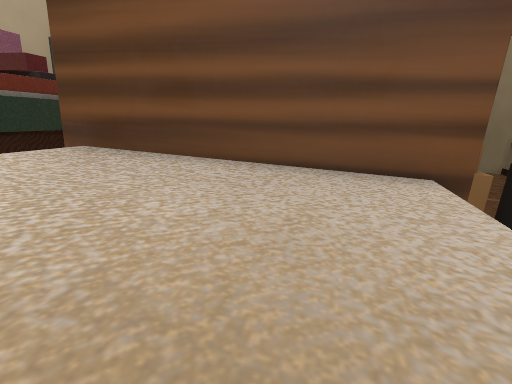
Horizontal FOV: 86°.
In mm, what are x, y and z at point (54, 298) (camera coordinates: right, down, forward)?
(-51, 27, 70)

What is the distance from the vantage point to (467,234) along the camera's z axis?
0.127 meters

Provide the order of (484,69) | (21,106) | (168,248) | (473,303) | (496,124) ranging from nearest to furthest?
(473,303) → (168,248) → (484,69) → (21,106) → (496,124)

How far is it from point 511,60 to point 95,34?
4.736 m

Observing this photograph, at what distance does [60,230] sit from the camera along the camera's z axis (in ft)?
0.356

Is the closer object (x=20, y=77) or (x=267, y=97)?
(x=267, y=97)

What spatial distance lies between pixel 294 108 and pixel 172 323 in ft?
0.788

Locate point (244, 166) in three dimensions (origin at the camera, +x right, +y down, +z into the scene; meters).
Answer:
(-0.011, -0.025, 0.268)

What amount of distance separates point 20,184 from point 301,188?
17.7cm

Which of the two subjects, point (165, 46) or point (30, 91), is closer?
point (165, 46)

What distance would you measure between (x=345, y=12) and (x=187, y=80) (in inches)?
6.44

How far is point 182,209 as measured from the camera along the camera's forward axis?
140 mm

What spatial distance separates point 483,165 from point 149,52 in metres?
4.676

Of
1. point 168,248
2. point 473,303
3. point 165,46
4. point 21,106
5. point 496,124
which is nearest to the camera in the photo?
point 473,303

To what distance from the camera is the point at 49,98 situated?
93.92 inches

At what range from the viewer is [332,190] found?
0.637 feet

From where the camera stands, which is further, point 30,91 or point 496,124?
point 496,124

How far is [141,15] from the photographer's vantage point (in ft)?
0.948

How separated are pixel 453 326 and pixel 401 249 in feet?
0.140

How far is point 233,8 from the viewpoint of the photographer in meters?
0.262

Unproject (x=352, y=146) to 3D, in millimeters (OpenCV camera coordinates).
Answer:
(92, -43, 262)

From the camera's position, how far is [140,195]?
15.9 centimetres

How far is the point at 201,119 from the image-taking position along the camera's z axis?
0.978 feet
